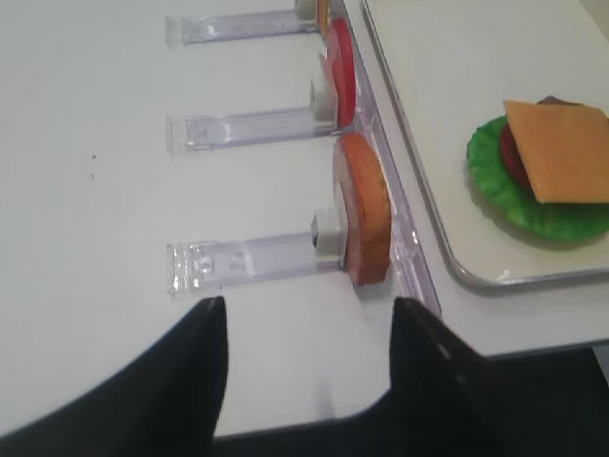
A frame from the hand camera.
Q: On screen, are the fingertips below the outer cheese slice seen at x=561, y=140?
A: Yes.
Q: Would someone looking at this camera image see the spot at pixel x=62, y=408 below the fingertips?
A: Yes.
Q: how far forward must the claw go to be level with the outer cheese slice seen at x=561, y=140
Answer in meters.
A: ~0.229 meters.
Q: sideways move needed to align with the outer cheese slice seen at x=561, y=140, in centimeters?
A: Right by 18.6 centimeters.
